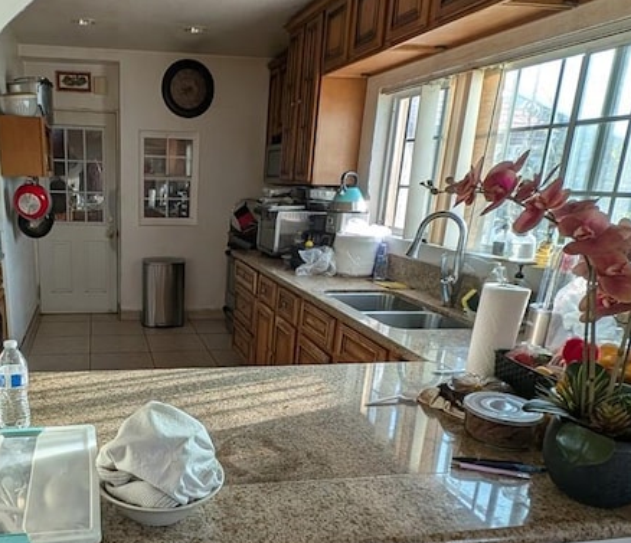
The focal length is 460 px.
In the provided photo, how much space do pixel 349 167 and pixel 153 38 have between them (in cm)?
207

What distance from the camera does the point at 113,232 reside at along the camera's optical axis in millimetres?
4599

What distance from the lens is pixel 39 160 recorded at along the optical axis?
10.8 ft

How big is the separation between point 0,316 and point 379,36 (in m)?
2.98

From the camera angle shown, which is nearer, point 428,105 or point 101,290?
point 428,105

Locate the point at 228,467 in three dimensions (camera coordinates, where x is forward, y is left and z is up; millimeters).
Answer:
(964, 180, -388)

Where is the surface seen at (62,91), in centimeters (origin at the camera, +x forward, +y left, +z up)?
(415, 247, 176)

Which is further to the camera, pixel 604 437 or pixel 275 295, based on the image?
pixel 275 295

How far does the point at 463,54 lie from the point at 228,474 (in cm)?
219

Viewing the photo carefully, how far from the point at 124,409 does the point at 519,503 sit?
0.86 metres

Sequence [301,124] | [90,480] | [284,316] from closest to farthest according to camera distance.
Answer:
1. [90,480]
2. [284,316]
3. [301,124]

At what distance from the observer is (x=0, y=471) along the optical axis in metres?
0.76

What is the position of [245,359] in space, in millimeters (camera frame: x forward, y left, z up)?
(3752, 573, -685)

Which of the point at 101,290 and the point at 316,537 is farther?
the point at 101,290

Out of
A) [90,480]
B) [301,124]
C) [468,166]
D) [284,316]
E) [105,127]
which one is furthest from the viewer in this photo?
[105,127]

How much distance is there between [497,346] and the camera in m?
1.44

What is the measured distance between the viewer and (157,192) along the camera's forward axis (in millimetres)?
4484

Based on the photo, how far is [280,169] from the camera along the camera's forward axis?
3.96m

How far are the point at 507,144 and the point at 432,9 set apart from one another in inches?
28.4

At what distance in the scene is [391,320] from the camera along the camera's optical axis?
8.14 ft

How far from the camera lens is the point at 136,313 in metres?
4.67

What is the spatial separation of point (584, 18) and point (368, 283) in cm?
168

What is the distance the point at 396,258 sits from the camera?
295 centimetres
